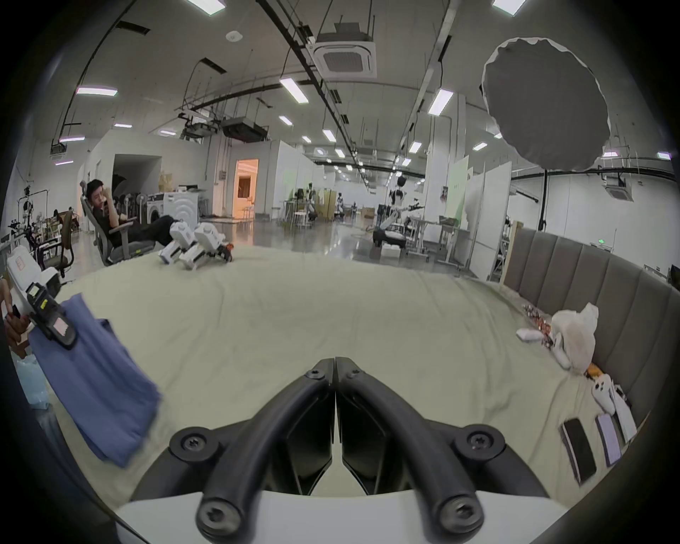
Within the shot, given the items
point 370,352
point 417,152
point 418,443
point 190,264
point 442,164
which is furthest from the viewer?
point 417,152

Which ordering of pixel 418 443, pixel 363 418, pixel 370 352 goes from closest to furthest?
1. pixel 418 443
2. pixel 363 418
3. pixel 370 352

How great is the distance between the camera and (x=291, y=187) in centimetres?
706.7

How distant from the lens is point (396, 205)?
3.807 meters

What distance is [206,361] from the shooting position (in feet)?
0.923

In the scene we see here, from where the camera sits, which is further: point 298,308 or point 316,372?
point 298,308

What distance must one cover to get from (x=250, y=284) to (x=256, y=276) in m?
0.076

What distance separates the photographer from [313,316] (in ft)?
1.616

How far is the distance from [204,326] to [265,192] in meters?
7.197

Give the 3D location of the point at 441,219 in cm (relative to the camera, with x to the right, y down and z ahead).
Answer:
(192.0, -102.1, 345.1)

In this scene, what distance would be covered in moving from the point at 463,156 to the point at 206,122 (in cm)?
847.7

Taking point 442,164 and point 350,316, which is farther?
point 442,164

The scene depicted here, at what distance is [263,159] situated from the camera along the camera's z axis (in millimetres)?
6201

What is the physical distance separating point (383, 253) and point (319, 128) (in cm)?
616.4

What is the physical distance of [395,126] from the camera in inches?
240.41

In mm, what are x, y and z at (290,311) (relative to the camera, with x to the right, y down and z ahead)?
(-126, 98, 498)

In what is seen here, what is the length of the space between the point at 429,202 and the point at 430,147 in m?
1.765

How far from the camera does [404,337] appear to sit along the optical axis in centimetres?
44.1

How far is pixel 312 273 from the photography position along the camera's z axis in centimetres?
78.3

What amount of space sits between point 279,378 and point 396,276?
0.703 meters

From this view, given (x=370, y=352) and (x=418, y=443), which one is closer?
(x=418, y=443)

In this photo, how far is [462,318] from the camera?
0.543 meters

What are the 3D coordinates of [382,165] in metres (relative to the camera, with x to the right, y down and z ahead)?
(1.609, -4.105, 6.931)
